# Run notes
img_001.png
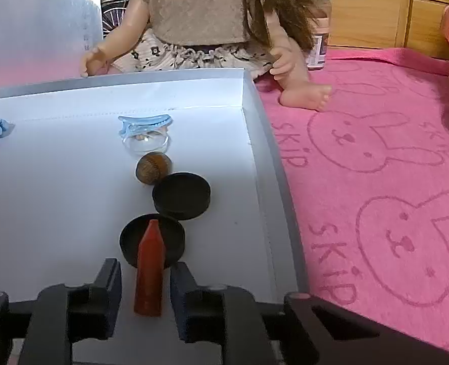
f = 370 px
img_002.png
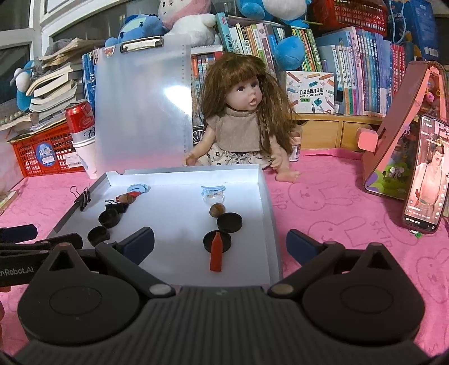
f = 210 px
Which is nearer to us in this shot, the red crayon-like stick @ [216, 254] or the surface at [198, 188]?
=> The red crayon-like stick @ [216, 254]
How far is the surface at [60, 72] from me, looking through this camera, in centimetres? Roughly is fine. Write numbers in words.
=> Thirty-five centimetres
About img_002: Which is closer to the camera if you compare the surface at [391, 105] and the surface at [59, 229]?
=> The surface at [59, 229]
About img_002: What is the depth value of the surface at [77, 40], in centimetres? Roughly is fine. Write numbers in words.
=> Thirty-one centimetres
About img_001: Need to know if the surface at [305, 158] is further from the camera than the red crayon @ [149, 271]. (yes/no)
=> Yes
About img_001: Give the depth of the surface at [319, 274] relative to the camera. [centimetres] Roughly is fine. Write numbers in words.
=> Eighteen centimetres
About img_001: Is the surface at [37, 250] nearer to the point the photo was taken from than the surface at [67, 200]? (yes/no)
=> Yes
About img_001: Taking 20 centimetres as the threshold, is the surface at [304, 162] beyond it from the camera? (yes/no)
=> Yes
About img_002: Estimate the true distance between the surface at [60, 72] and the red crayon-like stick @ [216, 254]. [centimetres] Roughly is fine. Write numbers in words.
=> Fifty-three centimetres
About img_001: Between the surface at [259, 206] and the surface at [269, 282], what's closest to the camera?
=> The surface at [269, 282]
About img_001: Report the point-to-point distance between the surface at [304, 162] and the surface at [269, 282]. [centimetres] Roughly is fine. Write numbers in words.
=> Ten centimetres
